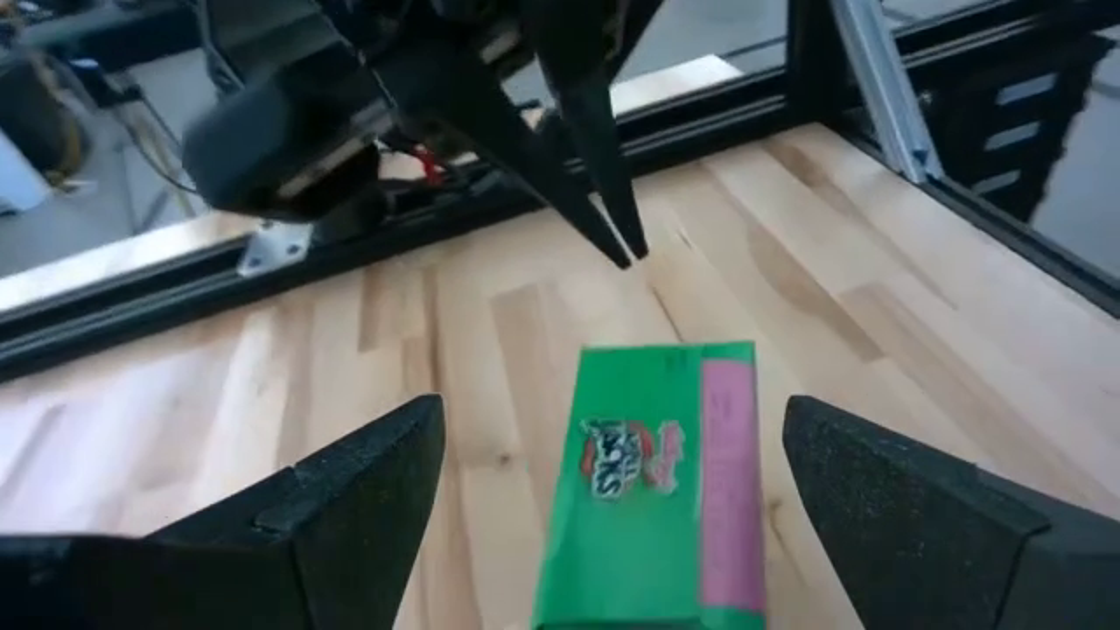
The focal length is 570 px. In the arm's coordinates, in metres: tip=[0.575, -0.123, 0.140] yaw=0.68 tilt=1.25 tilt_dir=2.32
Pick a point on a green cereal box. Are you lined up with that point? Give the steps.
Green cereal box: at (655, 557)
Spot straight below the gripper: (625, 453)
Error right in the picture ~ 0.004 m
Error up in the picture ~ -0.022 m
Picture right, in the arm's axes = (cos(yaw), sin(yaw)) = (cos(0.68), sin(0.68)) = (0.778, 0.629)
Picture up, in the arm's axes = (-sin(yaw), cos(yaw)) = (-0.629, 0.778)
Move = error right * picture right + error up * picture up = 0.004 * (0.778, 0.629) + (-0.022) * (-0.629, 0.778) = (0.017, -0.015) m
Target = tip + move = (0.575, -0.123) + (0.017, -0.015) = (0.592, -0.138) m
Distance to move = sqrt(0.017**2 + (-0.015)**2) = 0.023 m
Lined up (within 0.02 m)? 0.023 >= 0.02, so no
